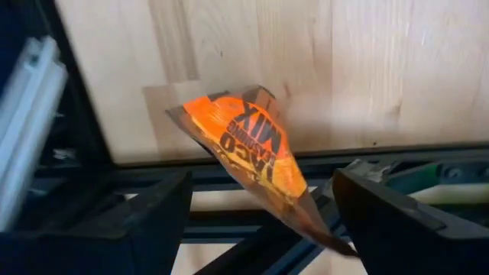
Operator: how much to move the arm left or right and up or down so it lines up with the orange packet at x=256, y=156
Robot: left: 0.5 cm; up: 0.6 cm
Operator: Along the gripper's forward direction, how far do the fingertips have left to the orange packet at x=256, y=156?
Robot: 1.1 cm
